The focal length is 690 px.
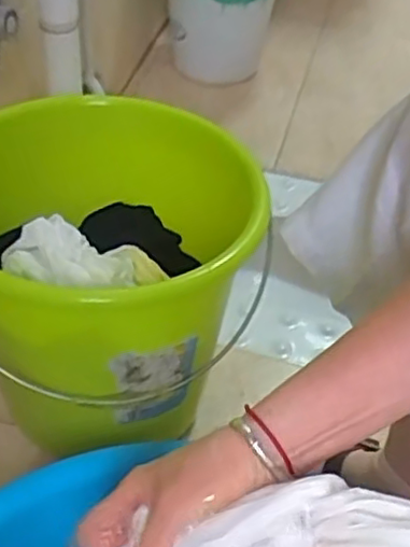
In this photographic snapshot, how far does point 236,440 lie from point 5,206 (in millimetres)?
453

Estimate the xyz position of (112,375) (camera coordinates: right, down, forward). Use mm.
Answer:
(-87, 97, 638)

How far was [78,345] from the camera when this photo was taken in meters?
0.59

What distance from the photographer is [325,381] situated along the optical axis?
0.38m

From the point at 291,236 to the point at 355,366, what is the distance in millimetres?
221

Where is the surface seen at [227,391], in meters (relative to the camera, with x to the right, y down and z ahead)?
(0.029, 0.155, 0.881)

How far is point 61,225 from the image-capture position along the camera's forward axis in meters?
0.66

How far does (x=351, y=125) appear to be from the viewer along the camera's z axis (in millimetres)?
1390

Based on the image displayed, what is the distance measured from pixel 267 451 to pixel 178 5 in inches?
41.93

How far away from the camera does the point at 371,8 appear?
1.67 metres

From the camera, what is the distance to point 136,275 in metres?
0.65

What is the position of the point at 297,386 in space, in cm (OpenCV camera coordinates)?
(5.2, 6.4, 38.3)

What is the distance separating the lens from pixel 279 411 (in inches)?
14.80

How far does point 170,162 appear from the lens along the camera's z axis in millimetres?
764

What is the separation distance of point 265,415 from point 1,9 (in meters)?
0.53

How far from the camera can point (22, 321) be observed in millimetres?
580

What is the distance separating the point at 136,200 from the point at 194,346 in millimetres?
210

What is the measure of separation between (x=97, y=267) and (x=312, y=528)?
0.33 metres
